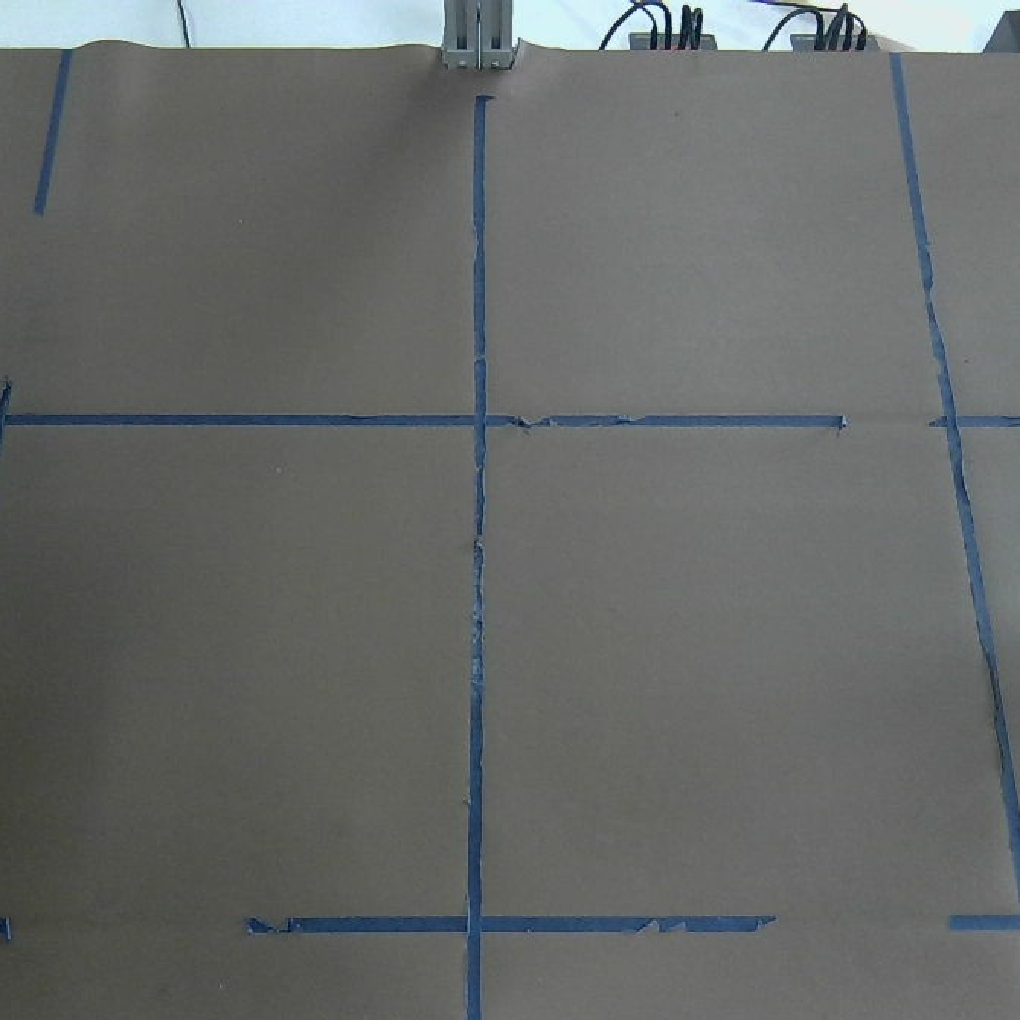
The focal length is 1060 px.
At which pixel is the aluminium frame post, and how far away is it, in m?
(477, 34), 0.994 m
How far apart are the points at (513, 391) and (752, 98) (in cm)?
39.6
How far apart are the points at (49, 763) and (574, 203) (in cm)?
65.5
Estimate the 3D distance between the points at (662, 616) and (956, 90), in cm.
61.8
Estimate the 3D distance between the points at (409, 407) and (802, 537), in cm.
34.4
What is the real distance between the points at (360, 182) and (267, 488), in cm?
31.6
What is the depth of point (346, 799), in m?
0.787
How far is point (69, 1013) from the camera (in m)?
0.733
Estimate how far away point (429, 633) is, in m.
0.831
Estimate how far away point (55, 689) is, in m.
0.816
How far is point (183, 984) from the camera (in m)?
0.738
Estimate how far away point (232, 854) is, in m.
0.769
